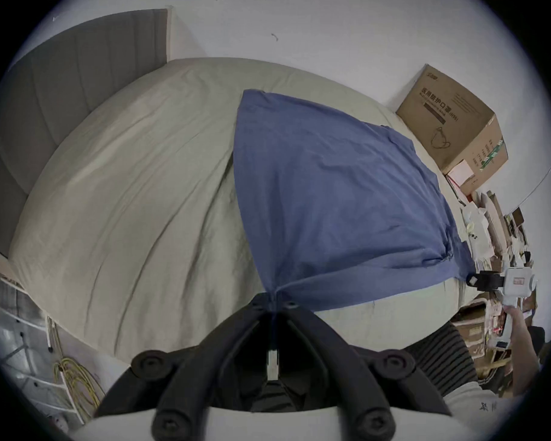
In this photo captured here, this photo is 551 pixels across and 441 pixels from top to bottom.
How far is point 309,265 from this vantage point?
0.190 meters

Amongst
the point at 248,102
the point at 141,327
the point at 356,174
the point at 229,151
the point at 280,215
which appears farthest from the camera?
the point at 248,102

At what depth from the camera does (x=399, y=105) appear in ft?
2.716

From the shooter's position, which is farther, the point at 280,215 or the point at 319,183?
the point at 319,183

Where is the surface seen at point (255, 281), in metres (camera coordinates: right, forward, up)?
(-0.020, 0.164, -0.061)

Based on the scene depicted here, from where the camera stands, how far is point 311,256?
7.71 inches

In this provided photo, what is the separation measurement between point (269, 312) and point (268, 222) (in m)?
0.126

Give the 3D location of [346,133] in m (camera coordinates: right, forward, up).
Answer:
(0.168, 0.349, 0.204)

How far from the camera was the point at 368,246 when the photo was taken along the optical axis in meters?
0.218

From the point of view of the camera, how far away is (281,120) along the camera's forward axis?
31.0cm

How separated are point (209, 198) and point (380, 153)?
1.299ft

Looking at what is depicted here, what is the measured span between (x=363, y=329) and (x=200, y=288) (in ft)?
0.627

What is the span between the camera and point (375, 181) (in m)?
0.291

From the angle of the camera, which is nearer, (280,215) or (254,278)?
(254,278)

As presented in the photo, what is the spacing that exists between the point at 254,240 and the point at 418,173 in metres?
0.509

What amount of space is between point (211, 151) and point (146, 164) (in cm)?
10.1

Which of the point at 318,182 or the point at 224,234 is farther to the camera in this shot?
the point at 318,182

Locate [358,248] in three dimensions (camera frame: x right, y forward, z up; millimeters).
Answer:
(114, 215, -38)

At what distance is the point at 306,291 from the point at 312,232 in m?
0.074

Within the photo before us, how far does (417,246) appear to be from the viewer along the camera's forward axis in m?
0.236

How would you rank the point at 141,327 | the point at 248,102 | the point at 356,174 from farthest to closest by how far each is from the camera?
the point at 248,102
the point at 356,174
the point at 141,327

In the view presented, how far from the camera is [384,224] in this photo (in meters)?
0.247

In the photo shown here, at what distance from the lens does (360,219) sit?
0.787 ft
